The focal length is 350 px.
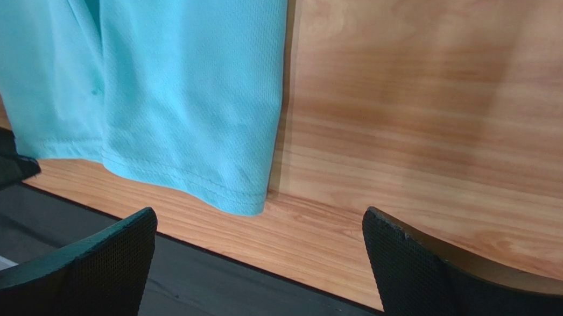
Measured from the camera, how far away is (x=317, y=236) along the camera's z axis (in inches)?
8.45

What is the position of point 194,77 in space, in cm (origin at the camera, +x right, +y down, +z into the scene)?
(-4.7, -4.3, 18.6)

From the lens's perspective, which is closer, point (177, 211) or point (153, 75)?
point (153, 75)

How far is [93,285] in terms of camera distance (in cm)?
8.8

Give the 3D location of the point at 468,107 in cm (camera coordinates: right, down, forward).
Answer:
(8.2, -2.2, 15.6)

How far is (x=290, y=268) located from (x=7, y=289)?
19.1cm

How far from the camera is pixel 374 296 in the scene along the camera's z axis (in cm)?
22.0

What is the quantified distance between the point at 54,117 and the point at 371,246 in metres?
0.231

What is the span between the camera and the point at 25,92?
232mm

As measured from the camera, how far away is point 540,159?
156 mm

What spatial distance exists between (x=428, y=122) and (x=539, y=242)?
0.080 m

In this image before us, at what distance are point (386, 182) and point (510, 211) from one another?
0.058 meters

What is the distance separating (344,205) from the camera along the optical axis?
19.9 centimetres

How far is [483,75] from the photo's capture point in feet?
0.490

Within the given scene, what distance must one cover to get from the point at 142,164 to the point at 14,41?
4.75 inches

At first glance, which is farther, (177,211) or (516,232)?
(177,211)

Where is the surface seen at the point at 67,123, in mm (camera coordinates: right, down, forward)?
(-153, -24, 239)

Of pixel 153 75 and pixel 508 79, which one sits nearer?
pixel 508 79

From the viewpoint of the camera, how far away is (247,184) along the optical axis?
0.642ft

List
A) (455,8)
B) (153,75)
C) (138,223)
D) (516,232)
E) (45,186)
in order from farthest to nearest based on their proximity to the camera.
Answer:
(45,186) > (153,75) > (516,232) > (455,8) > (138,223)

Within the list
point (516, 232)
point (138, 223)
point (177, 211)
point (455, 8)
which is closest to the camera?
point (138, 223)

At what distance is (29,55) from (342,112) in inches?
8.17

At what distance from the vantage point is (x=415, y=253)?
0.322 feet
